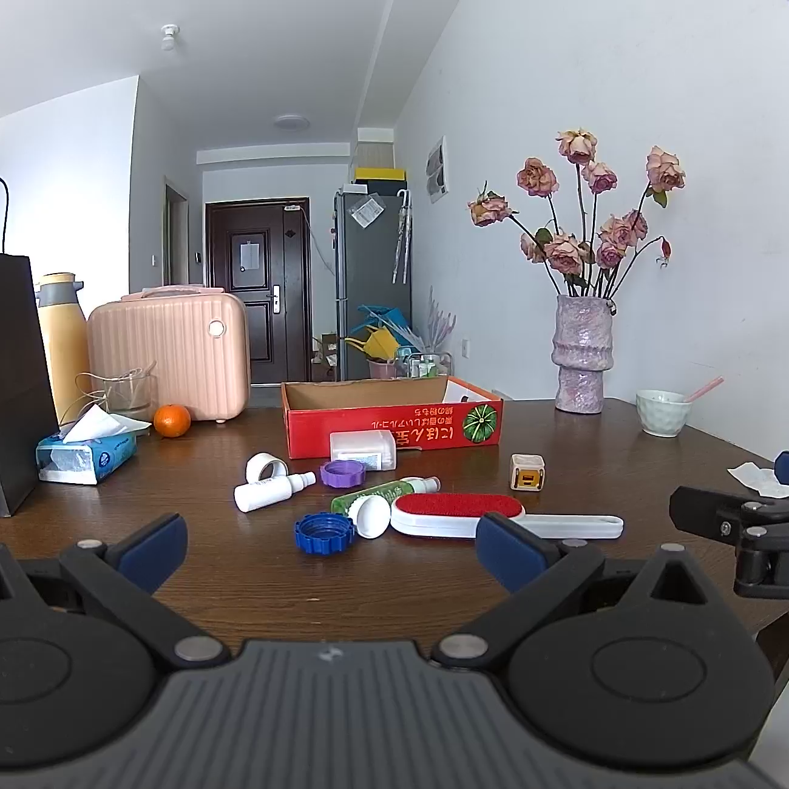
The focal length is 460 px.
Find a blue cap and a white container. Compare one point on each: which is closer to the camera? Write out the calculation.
Blue cap: pixel (323, 533), depth ≈ 40.6 cm
White container: pixel (363, 451), depth ≈ 57.0 cm
Comparison: 40.6 < 57.0
Answer: blue cap
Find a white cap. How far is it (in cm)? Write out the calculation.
Location: (373, 518)
Opposite edges: (354, 524), (389, 506)
Apparent size = √((389 - 354)² + (524 - 506)²) = 39 px
Physical size ≈ 3.8 cm
Depth = focal length × physical size / apparent size = 460 × 3.8 / 39 = 44.8 cm
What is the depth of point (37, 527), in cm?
40.7
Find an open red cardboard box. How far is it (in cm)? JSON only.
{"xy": [391, 416], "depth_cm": 63.0}
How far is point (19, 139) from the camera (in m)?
2.386
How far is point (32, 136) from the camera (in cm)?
239.4
